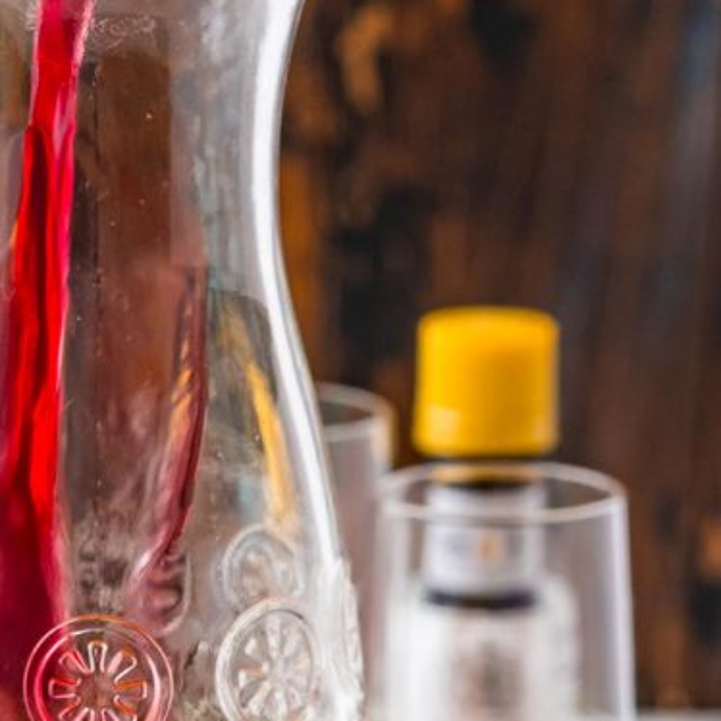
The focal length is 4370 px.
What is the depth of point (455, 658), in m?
0.900
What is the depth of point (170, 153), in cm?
68.1
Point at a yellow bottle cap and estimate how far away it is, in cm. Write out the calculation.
Position in the image: (488, 384)
Opposite edges: (465, 455), (511, 309)
Apparent span = √((511 - 465)² + (455 - 309)²) = 153 px
Actual span ≈ 3.1 cm
Distance = focal length · actual span / apparent span = 4370 · 3.1 / 153 = 88.5 cm
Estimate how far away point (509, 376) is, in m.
0.883
